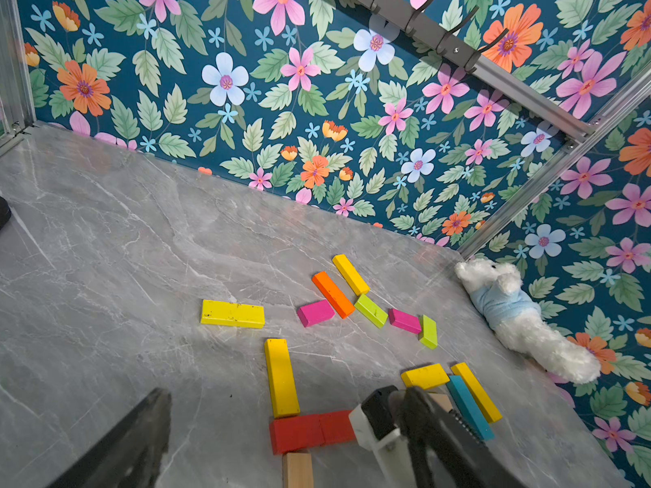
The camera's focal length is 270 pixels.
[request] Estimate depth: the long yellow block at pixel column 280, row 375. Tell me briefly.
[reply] About 342 millimetres from the camera.
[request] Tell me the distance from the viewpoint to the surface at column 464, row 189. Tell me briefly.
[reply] About 798 millimetres from the camera.
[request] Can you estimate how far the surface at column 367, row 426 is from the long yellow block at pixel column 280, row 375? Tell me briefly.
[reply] approx 140 millimetres
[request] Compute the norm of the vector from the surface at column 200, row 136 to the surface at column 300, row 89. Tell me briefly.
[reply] Just about 230 millimetres.
